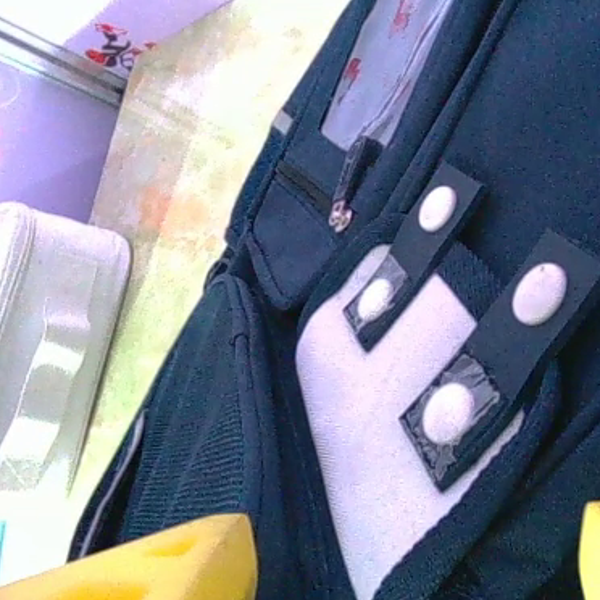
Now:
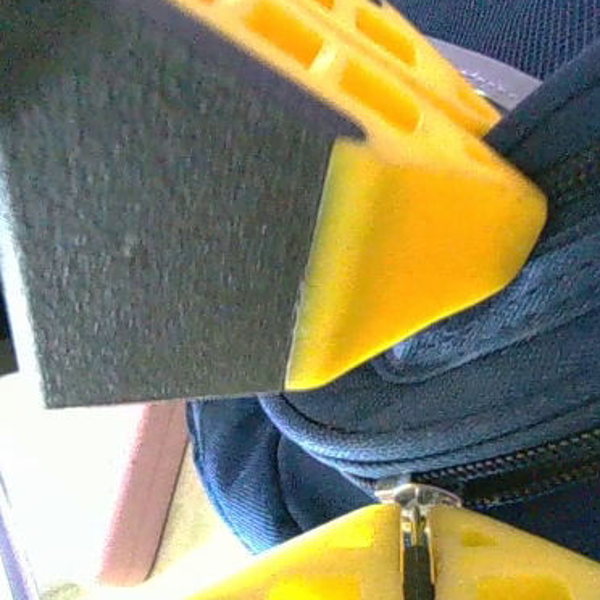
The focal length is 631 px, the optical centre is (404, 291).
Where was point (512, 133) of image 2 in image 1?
moved
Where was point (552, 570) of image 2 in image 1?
on the gripper
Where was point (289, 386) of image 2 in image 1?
moved
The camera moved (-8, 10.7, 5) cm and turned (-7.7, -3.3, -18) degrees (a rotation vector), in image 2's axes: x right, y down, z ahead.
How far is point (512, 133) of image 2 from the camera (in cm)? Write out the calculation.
Same point in image 1: it moved, so can't triangulate
Depth ≈ 8.2 cm
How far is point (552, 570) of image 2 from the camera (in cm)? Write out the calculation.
Same point in image 1: it moves with the camera, so can't triangulate
Depth ≈ 7.0 cm
